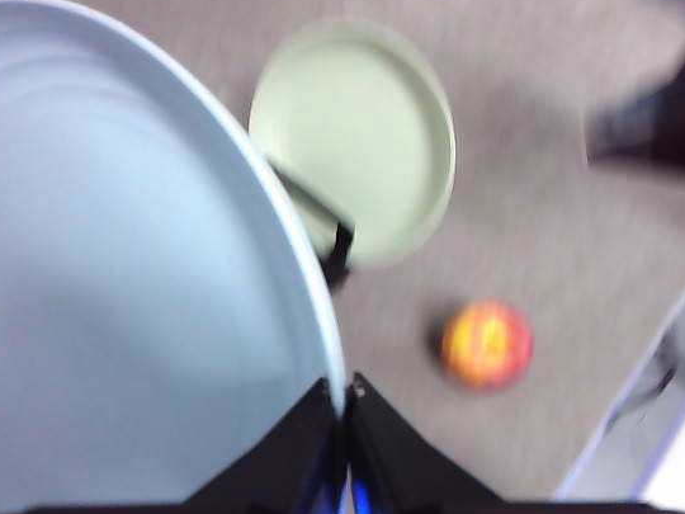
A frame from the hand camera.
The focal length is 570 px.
| camera-to-spot at pixel (485, 284) distance (centimetres) | 56.5 |
| dist the spot at pixel (383, 27) to the spot at pixel (485, 284) (centimetres) | 36.2 |
| depth of the spot at pixel (121, 235) (centimetres) | 16.6 |
